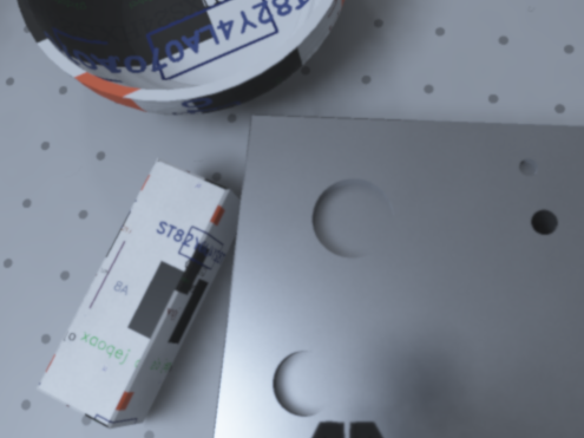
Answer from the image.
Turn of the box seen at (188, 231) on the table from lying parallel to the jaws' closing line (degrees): 65 deg
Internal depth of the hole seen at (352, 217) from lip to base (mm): 5 millimeters
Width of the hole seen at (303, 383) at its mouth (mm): 15 millimeters
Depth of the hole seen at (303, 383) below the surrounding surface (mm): 4 millimeters
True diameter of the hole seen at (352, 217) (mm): 20 millimeters
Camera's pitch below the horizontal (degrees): 73 deg
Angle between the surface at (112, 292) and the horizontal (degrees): 0 deg
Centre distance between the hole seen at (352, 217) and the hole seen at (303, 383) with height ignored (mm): 42 millimeters
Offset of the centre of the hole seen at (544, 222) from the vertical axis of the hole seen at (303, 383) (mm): 69 millimeters
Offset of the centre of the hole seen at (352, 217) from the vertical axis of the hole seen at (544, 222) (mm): 46 millimeters
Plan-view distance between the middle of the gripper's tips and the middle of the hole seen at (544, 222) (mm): 65 millimeters
